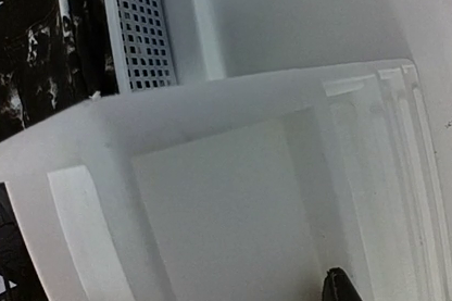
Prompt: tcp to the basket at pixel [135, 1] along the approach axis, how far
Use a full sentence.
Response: Along the tool axis, the basket at pixel [135, 1] sits beyond the tool tip by 266 mm.

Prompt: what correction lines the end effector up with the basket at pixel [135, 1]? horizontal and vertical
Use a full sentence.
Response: To face the basket at pixel [135, 1] head-on, the hand should translate 123 mm left and 27 mm up.

